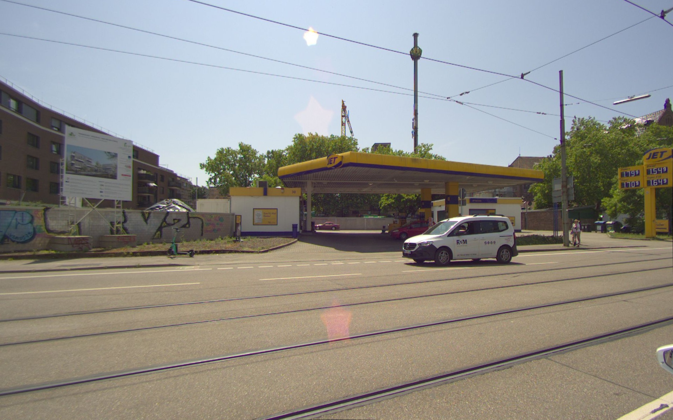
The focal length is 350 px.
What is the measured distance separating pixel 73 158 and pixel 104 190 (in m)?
1.91

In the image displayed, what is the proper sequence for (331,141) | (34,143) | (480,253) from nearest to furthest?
(480,253)
(34,143)
(331,141)

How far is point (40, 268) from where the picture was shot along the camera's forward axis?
11.4 metres

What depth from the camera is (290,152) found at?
70.1 m

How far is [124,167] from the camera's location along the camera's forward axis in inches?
690

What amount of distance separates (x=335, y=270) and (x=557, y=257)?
34.1 feet

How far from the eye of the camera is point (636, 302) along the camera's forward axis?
6430 mm

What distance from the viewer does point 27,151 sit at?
45.7m

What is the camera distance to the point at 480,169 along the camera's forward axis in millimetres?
25727

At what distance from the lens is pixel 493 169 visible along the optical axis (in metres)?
26.2

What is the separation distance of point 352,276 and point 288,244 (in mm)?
11046

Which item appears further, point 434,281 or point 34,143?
point 34,143

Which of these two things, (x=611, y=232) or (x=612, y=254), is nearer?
(x=612, y=254)

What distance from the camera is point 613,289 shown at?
7.78 meters

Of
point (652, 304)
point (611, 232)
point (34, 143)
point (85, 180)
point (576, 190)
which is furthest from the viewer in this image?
point (576, 190)

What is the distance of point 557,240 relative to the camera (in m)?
25.4

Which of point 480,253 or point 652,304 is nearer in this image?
point 652,304

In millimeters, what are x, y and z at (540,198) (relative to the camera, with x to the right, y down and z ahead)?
(33486, -2288, 57292)

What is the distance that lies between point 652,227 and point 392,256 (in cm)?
3367

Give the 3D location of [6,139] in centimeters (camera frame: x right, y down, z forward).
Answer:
(-4011, -844, 4163)

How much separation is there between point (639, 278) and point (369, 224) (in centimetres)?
4910

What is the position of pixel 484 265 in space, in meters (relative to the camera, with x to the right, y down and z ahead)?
(5.00, 1.75, 11.86)

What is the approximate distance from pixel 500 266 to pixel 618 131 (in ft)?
187
